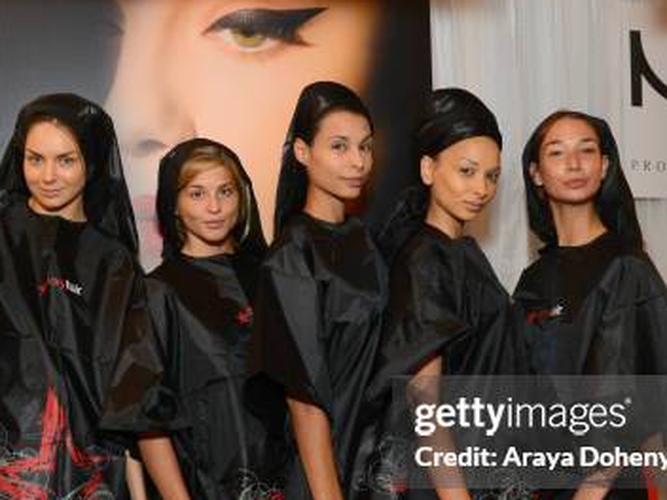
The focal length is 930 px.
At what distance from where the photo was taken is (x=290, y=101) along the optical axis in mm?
2554

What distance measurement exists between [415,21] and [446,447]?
132cm

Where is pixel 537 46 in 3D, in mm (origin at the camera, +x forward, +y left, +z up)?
(2772, -592, 592)

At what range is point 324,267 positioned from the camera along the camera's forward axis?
5.88ft

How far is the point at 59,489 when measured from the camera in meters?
1.69

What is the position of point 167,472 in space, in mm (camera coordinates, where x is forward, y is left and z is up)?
(1727, 315, -423)

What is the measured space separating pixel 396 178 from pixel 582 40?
2.42ft

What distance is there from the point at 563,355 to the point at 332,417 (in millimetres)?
519

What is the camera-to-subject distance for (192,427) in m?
1.80

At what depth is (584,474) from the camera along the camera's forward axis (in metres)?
1.89

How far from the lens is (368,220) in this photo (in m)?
2.57

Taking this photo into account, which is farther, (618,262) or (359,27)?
(359,27)

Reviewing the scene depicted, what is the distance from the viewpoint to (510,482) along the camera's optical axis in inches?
73.4

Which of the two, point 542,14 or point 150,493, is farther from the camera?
point 542,14

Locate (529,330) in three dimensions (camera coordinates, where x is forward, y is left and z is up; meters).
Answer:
(1.99, -0.42, -0.17)

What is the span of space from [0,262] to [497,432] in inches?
41.1

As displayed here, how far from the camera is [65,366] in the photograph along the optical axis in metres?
1.75

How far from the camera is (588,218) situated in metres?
2.06

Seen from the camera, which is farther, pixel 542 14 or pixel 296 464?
pixel 542 14

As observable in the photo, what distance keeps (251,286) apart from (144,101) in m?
0.78

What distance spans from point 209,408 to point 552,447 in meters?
0.71
